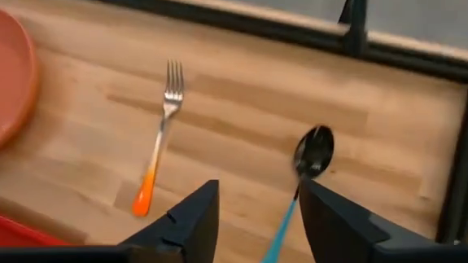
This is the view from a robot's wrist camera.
The fork @ (173, 94) is located 28.4 centimeters from the end effector's fingertips.
The spoon @ (315, 149) is located 22.5 centimeters from the end effector's fingertips.
